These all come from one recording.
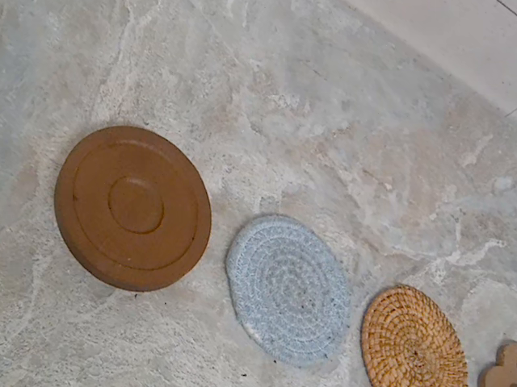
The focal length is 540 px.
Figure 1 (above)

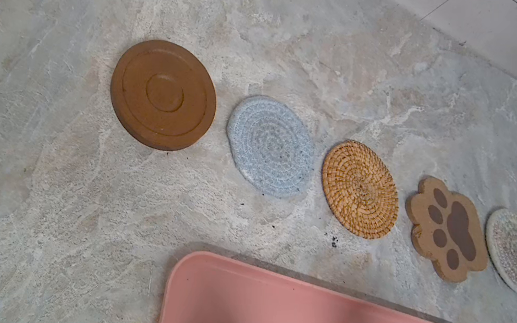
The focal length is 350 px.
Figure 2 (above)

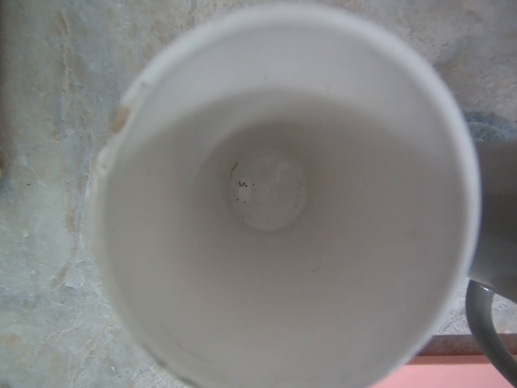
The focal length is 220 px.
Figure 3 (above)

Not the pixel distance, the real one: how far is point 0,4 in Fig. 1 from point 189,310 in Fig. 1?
~23.9 cm
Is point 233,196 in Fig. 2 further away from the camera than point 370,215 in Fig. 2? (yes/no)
no
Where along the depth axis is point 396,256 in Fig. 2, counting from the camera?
~44.9 cm
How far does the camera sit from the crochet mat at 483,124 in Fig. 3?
~15.1 cm
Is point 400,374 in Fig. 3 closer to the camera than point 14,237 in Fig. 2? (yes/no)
yes
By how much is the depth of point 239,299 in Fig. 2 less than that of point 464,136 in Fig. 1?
28.5 cm
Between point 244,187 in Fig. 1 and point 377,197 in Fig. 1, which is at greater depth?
point 377,197 in Fig. 1
